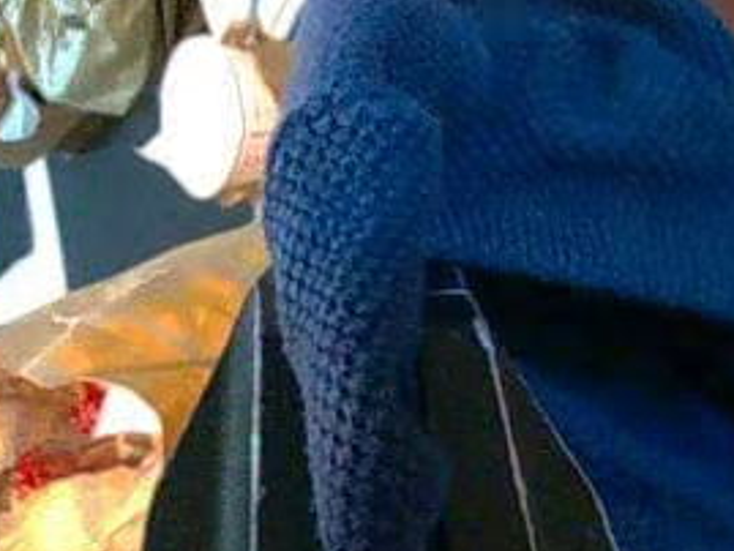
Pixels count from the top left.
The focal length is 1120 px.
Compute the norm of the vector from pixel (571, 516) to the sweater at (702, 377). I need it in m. 0.057 m
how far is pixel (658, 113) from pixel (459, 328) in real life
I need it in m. 0.045 m
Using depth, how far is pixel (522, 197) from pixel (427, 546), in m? 0.046 m
